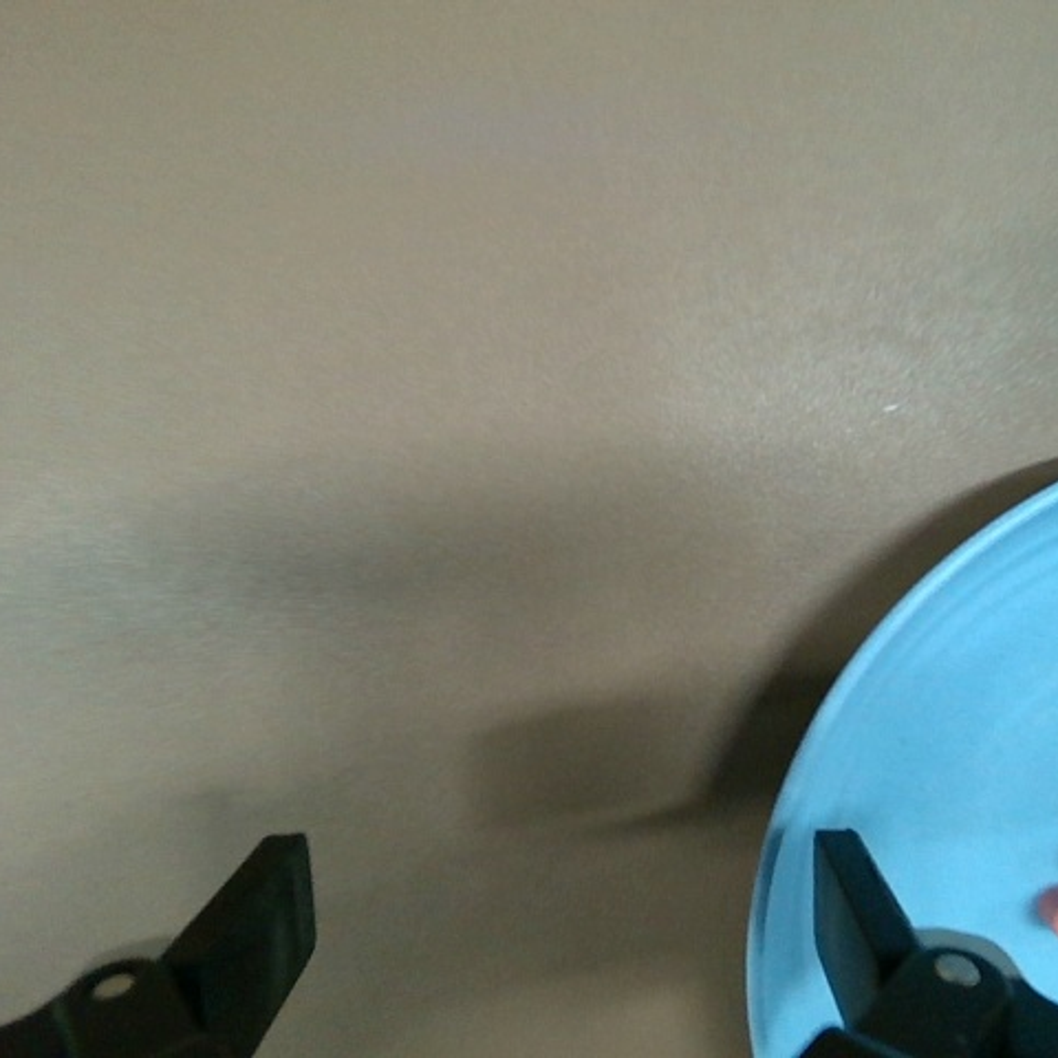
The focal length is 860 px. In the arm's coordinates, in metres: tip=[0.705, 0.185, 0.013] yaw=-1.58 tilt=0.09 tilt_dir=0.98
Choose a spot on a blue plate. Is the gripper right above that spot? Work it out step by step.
Blue plate: at (970, 743)
Going straight down, the gripper lands at: (574, 807)
Error right in the picture ≈ 0.080 m
Error up in the picture ≈ 0.017 m
Picture right, in the arm's axes = (cos(yaw), sin(yaw)) = (cos(-1.58), sin(-1.58)) = (-0.009, -1.000)
Picture up, in the arm's axes = (-sin(yaw), cos(yaw)) = (1.000, -0.009)
Move = error right · picture right + error up · picture up = 0.080 · (-0.009, -1.000) + 0.017 · (1.000, -0.009) = (0.016, -0.080) m
New position = tip + move = (0.705, 0.185) + (0.016, -0.080) = (0.721, 0.105) m
Distance to move = √(0.016² + (-0.080)²) = 0.082 m
Lined up (within 0.02 m)? 0.082 ≥ 0.02, so no
